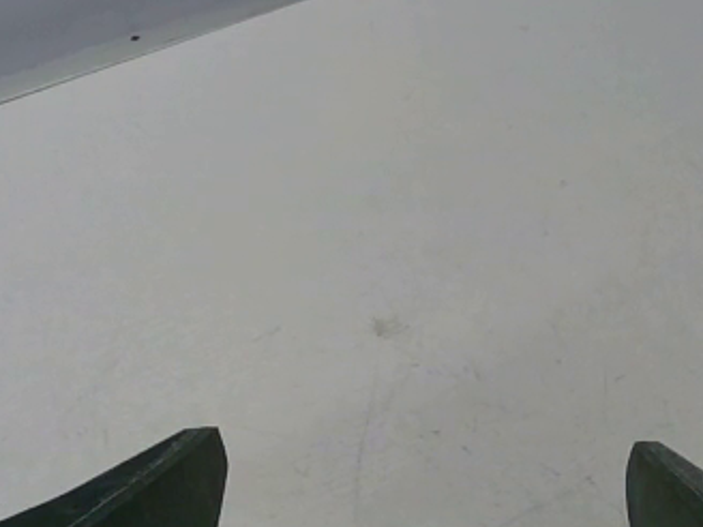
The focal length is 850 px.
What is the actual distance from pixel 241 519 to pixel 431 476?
0.096 meters

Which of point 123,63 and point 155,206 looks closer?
point 155,206

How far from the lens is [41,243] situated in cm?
51.5

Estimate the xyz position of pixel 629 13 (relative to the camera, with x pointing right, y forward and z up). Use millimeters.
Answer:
(189, 574, 169)

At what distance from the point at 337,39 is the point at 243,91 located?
0.241ft

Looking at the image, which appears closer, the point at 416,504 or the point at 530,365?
the point at 416,504

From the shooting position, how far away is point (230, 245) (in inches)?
19.73

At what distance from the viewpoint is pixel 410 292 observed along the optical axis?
471mm

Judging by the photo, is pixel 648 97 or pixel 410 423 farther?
pixel 648 97

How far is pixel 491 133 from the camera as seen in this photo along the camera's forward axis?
0.528m

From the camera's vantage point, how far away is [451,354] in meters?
0.447

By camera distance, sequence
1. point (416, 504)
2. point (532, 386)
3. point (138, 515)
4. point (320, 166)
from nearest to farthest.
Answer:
point (138, 515), point (416, 504), point (532, 386), point (320, 166)

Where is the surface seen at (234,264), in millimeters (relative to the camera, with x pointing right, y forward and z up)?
(-65, 493, -2)

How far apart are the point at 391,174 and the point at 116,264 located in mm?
167

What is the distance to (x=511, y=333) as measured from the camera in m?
0.451

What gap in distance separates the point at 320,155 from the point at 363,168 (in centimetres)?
2.8

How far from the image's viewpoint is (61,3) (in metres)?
0.596

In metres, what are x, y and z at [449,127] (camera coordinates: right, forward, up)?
(0.062, 0.533, 0.084)

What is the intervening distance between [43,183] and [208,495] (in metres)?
0.436

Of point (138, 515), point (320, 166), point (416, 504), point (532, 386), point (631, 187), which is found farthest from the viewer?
point (320, 166)

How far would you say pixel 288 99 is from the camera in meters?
0.559

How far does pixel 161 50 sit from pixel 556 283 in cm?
31.0

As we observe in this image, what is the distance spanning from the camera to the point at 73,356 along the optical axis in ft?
1.545
